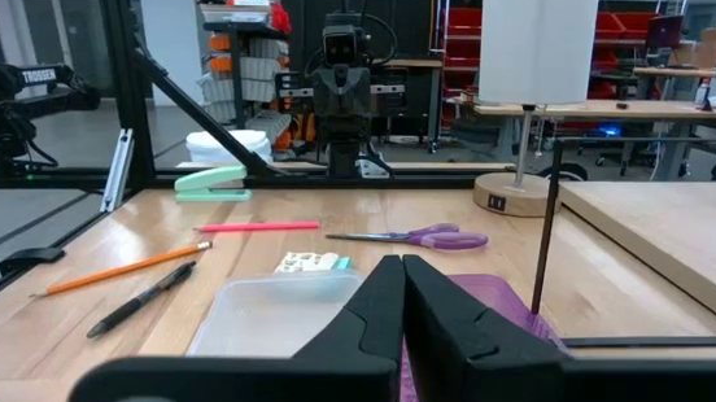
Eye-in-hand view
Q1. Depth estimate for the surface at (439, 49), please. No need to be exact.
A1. Maybe 421 cm.

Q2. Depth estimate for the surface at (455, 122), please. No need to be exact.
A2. Maybe 346 cm.

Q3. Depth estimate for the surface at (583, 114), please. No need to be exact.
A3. Maybe 239 cm.

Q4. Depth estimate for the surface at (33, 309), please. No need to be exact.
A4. Maybe 40 cm.

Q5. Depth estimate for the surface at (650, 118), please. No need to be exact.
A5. Maybe 232 cm.

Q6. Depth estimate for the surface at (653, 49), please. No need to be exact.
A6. Maybe 388 cm.

